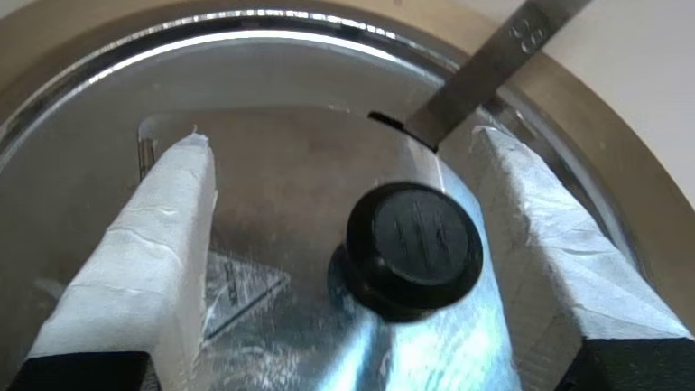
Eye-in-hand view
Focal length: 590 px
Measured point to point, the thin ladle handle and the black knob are 9 centimetres apart.
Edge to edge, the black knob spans 4 centimetres.
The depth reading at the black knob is 18 centimetres.
